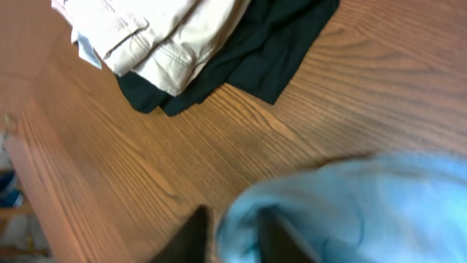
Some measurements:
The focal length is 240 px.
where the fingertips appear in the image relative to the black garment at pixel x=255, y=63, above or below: below
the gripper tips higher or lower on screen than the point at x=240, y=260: higher
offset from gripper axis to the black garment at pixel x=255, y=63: 2.7 cm to the right and 2.9 cm up
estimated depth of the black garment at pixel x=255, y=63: 27.2 cm
